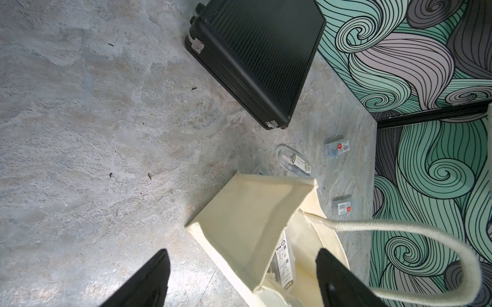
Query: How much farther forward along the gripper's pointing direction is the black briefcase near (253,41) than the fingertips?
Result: 26.3 centimetres more.
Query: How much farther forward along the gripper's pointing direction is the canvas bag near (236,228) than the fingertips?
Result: 8.4 centimetres more.
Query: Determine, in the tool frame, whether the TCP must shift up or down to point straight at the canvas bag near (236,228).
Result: The gripper should go down.
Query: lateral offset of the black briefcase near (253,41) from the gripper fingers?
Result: I'd say 1.8 centimetres to the right.
